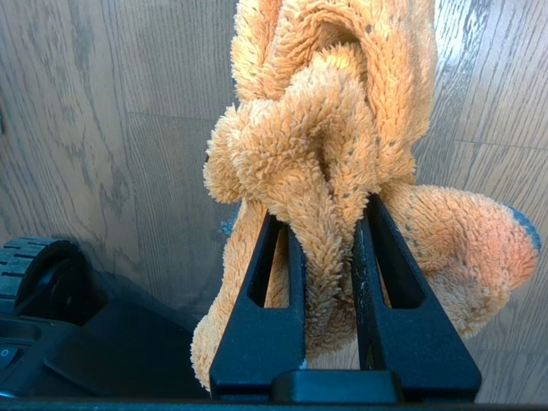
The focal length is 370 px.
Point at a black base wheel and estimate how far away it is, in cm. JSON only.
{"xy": [30, 254], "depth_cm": 41.8}
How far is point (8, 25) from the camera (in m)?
0.39
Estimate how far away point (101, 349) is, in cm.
35.7
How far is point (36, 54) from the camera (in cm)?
40.1
